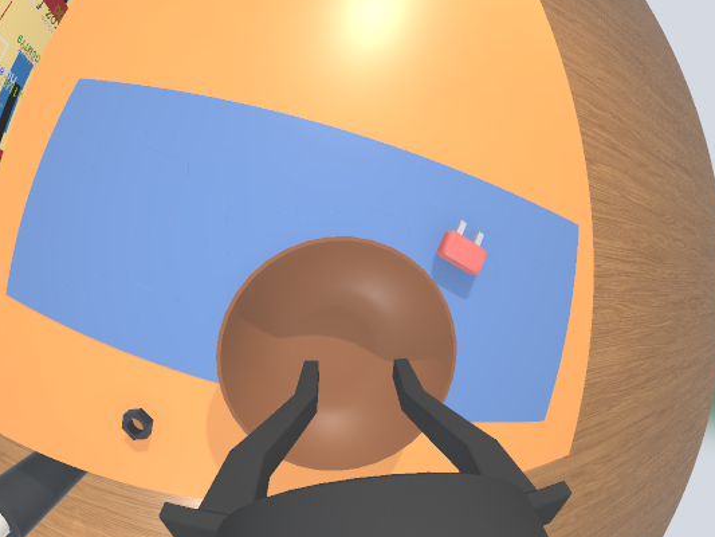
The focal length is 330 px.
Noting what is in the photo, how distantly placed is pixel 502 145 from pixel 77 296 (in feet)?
1.523

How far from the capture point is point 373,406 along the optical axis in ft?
0.859

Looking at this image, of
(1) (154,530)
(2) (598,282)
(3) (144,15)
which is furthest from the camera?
(2) (598,282)

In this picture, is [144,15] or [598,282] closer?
[144,15]

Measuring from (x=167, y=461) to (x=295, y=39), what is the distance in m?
0.439

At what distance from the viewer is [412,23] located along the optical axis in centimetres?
31.1

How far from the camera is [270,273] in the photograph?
222 millimetres

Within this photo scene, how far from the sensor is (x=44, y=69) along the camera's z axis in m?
0.202

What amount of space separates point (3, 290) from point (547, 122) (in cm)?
67.7

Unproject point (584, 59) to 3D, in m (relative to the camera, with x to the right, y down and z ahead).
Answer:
(1.470, -1.281, 1.408)

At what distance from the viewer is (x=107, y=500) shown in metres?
0.738

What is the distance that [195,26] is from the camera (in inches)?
9.89

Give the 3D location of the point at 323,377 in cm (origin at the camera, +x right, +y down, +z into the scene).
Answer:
(-2.8, 9.3, 26.4)

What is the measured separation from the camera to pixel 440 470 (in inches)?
11.46

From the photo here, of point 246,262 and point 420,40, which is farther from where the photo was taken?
point 420,40

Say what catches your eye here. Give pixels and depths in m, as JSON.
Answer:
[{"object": "charger", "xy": [463, 250], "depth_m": 0.283}, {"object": "nut", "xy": [133, 428], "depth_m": 0.220}, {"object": "bowl", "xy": [352, 340], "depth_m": 0.271}]

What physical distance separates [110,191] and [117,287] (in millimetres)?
89

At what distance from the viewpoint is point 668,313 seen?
148.4 cm
